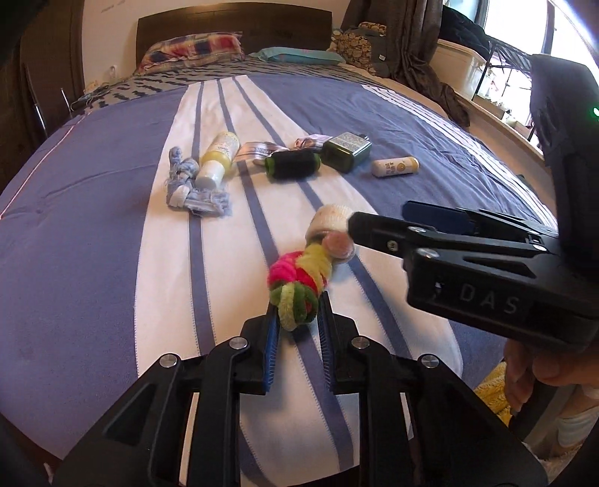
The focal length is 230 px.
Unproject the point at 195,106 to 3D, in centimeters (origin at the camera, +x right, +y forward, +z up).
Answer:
(-21.6, 38.0, 27.8)

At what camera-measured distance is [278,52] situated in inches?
40.85

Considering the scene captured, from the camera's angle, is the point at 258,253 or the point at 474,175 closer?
the point at 258,253

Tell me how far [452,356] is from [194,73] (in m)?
1.25

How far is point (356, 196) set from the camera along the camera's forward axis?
0.21 metres

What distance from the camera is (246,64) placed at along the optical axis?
91.3 centimetres

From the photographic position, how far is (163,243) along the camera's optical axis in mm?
154

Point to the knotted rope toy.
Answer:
(298, 285)

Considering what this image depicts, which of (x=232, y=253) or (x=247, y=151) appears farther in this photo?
(x=247, y=151)

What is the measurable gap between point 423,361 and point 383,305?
77 mm

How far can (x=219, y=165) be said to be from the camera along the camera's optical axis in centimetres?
19.7

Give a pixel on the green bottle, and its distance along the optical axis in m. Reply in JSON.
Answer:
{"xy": [346, 150], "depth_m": 0.232}

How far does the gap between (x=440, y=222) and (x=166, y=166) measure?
0.28m

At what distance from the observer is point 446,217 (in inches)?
5.49

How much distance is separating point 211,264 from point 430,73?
4.801 feet

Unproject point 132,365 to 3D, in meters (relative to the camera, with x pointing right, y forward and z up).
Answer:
(-0.098, 0.093, -0.072)

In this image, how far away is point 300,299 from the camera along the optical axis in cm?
10.1

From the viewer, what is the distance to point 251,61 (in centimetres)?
99.2
